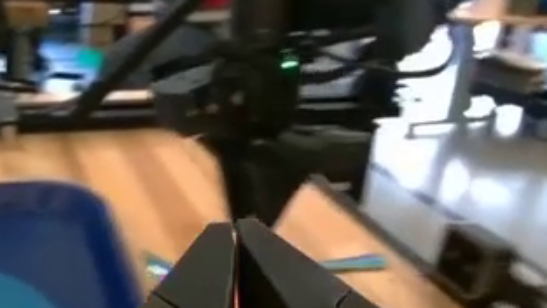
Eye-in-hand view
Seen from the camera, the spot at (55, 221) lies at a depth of 47.3 cm.
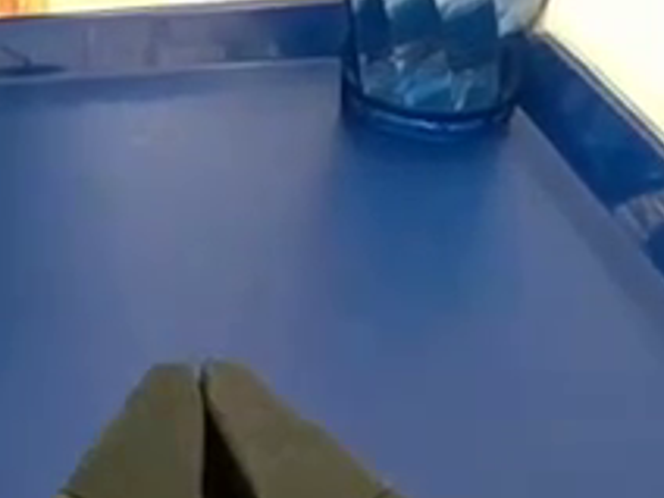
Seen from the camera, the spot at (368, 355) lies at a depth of 28.8 cm.
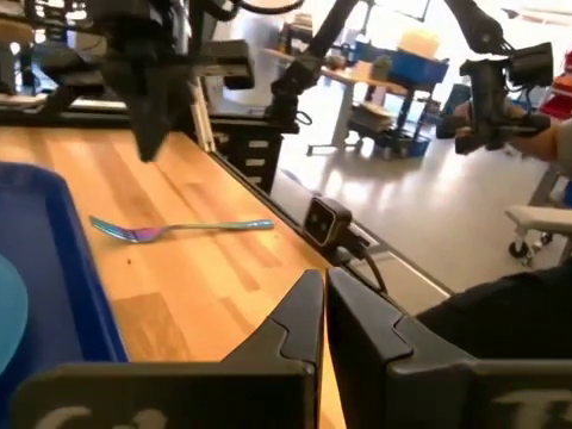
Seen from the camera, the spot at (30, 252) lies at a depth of 33.7 cm.
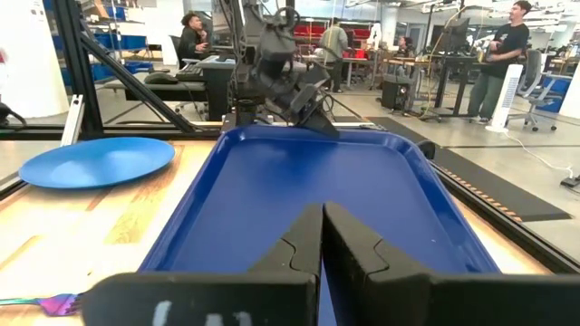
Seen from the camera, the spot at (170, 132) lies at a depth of 71.2 cm.
